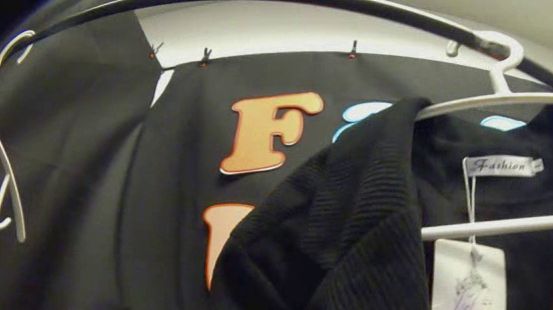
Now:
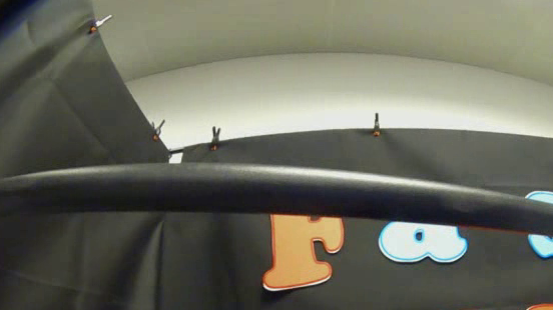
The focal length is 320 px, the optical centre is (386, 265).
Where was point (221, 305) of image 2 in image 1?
[181, 194]
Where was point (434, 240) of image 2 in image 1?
hidden
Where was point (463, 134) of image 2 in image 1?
[437, 65]
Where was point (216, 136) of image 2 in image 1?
[207, 55]
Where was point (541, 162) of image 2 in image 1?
hidden
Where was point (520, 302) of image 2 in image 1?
hidden
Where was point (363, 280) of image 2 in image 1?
hidden
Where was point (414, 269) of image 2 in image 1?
hidden
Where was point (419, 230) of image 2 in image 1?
hidden
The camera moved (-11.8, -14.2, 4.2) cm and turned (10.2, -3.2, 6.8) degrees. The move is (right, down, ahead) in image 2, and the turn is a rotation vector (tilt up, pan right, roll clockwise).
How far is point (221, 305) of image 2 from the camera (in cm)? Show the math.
Match in image 1: (181, 194)
Lens distortion: too large to triangulate
Estimated depth ~ 77.0 cm
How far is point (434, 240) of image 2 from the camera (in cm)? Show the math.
Match in image 1: hidden, so can't triangulate
Estimated depth ~ 82.5 cm
